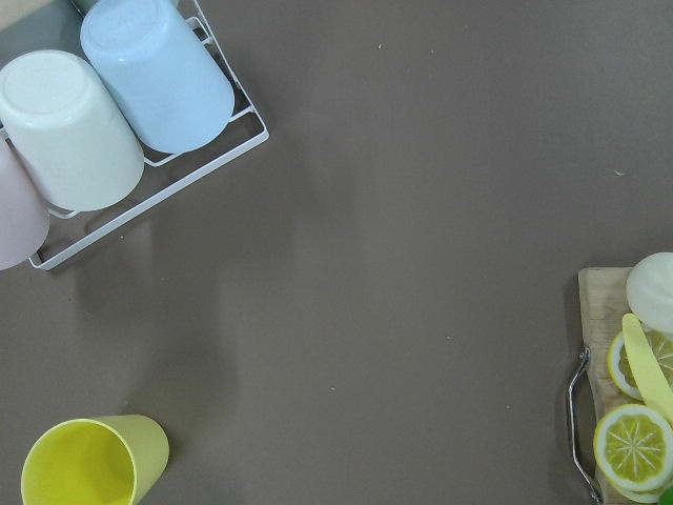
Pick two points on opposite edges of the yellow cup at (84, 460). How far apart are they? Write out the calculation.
True size ≈ 9.5 cm
Edge pixels: (26, 460), (166, 460)
Size in pixels = 166 - 26 = 140 px
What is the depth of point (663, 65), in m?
0.424
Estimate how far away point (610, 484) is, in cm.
35.4
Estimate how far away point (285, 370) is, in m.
0.397
